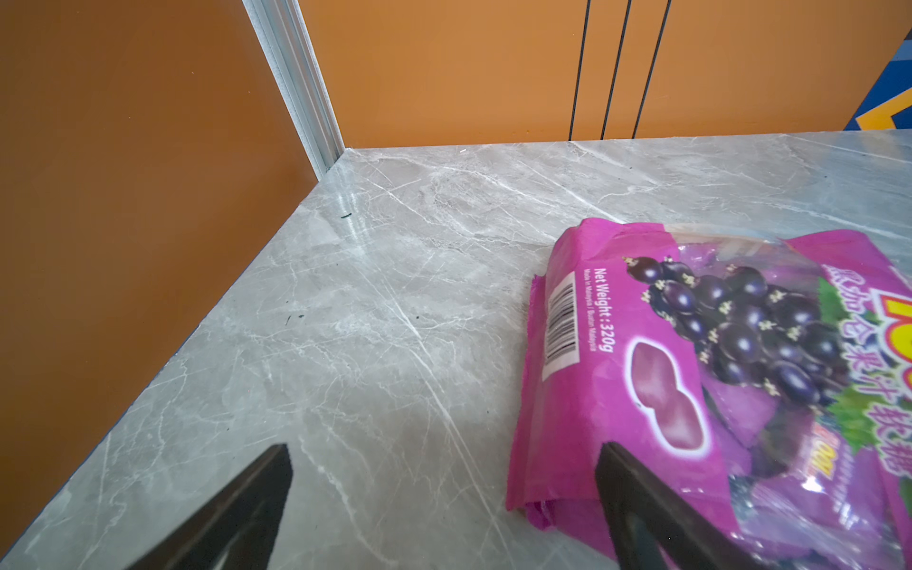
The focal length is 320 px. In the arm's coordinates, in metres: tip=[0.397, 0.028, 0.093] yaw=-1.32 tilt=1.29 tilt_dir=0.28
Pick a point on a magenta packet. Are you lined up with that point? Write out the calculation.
Magenta packet: at (720, 351)
Spot straight below the gripper: (460, 530)
Error right in the picture: about 0.109 m
Error up in the picture: about 0.038 m
Picture right, in the arm's axes = (cos(yaw), sin(yaw)) = (cos(-1.32), sin(-1.32)) = (0.248, -0.969)
Picture up, in the arm's axes = (-sin(yaw), cos(yaw)) = (0.969, 0.248)
Move = error right * picture right + error up * picture up = 0.109 * (0.248, -0.969) + 0.038 * (0.969, 0.248) = (0.064, -0.096) m
Target = tip + move = (0.397, 0.028) + (0.064, -0.096) = (0.461, -0.068) m
Distance to move = sqrt(0.064^2 + (-0.096)^2) = 0.115 m
Lined up (within 0.02 m)? 0.115 >= 0.02, so no
